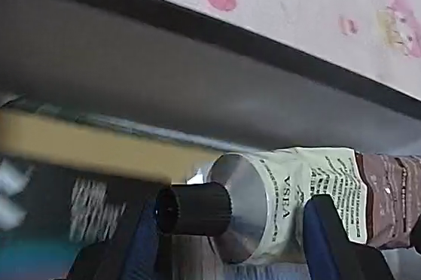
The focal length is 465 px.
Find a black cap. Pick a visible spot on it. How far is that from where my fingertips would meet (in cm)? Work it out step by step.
Where the fingertips would meet: at (227, 209), depth ≈ 13.1 cm
Black cap: at (193, 208), depth ≈ 11.4 cm
Ahead = object depth − fingertip depth = 11.4 − 13.1 = -1.7 cm
Right of the fingertips ≈ -0.8 cm
Down from the fingertips ≈ -0.5 cm
Total distance = √(ahead² + right² + down²) = √((-1.7)² + (-0.8)² + (-0.5)²) = 1.9 cm
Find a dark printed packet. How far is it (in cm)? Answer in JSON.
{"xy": [50, 224], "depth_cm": 17.6}
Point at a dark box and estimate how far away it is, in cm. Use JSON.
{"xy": [231, 43], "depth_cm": 20.3}
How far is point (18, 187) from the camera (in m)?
0.174
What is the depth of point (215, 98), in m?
0.242
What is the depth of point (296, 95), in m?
0.249
